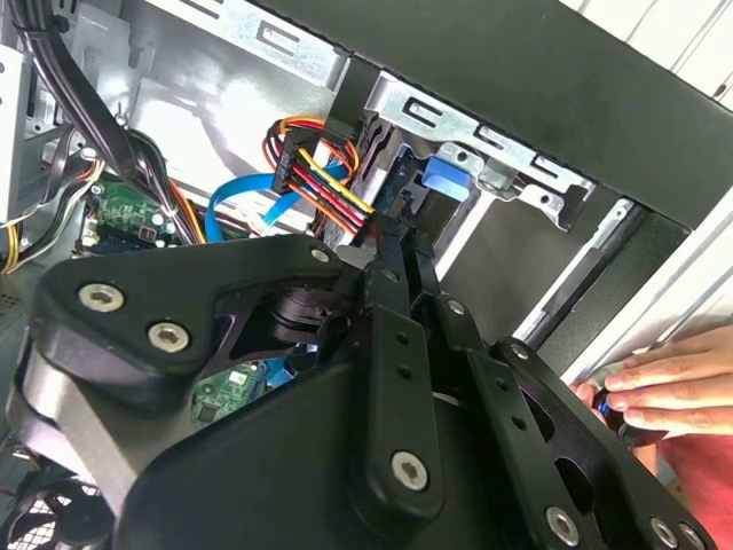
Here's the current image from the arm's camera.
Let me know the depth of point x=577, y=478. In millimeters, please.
95 mm, roughly.
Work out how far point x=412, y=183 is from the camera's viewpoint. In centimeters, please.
16.7 cm or so.
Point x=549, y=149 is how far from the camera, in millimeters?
Roughly 143 mm.
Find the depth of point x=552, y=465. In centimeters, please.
About 7.6 cm.
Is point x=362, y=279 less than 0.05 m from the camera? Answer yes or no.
No
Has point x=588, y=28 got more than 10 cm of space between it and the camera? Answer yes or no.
Yes
